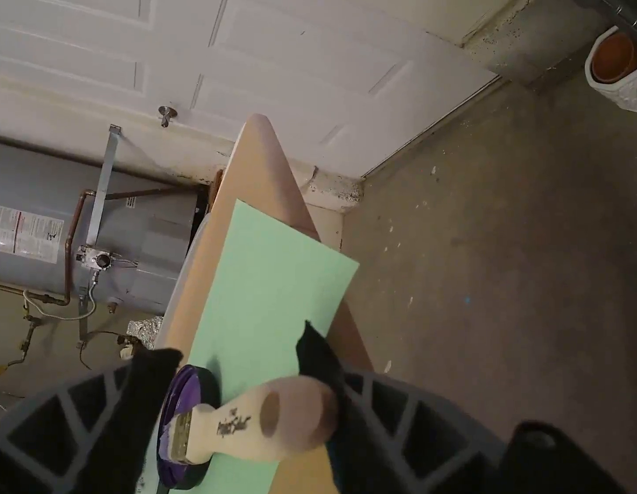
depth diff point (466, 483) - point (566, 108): -94.8 centimeters
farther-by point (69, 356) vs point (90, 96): 57.2 centimeters
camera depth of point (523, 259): 106.2 centimeters
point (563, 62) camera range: 99.8 centimeters
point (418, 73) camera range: 121.5 centimeters
